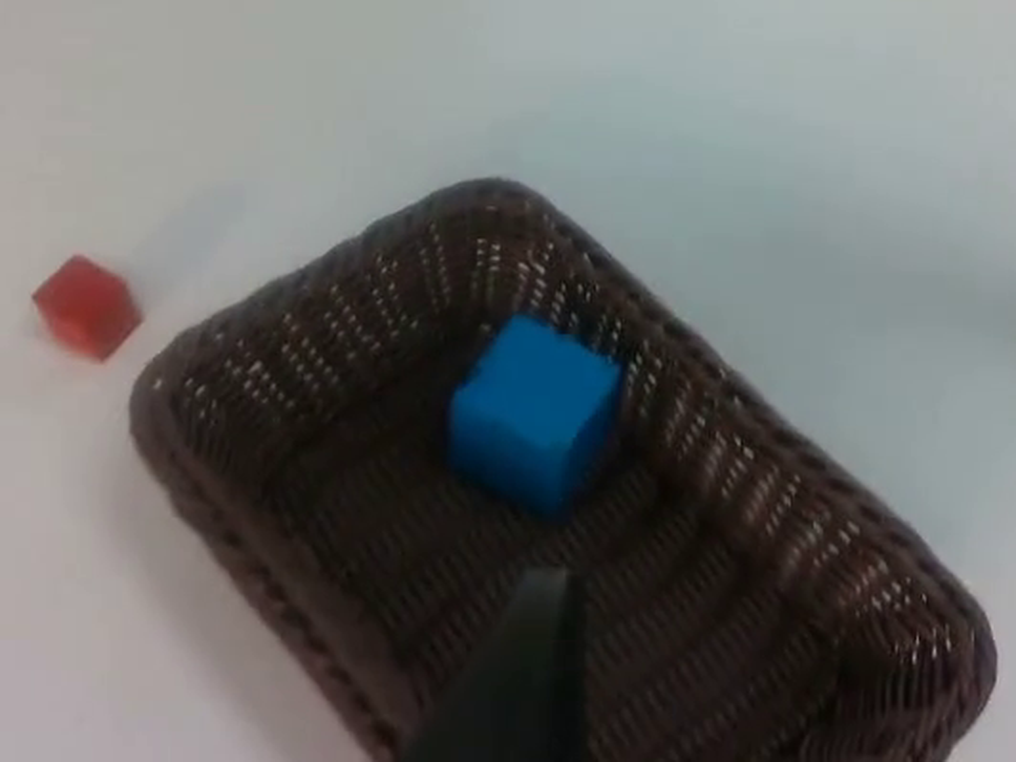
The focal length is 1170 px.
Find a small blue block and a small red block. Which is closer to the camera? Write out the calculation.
Small blue block: pixel (531, 417), depth ≈ 44.4 cm
Small red block: pixel (86, 304), depth ≈ 50.3 cm
Comparison: 44.4 < 50.3
Answer: small blue block
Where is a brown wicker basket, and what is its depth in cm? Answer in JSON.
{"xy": [774, 619], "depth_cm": 46.3}
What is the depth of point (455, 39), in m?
0.655
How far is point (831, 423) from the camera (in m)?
0.527
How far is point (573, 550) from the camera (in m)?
0.474
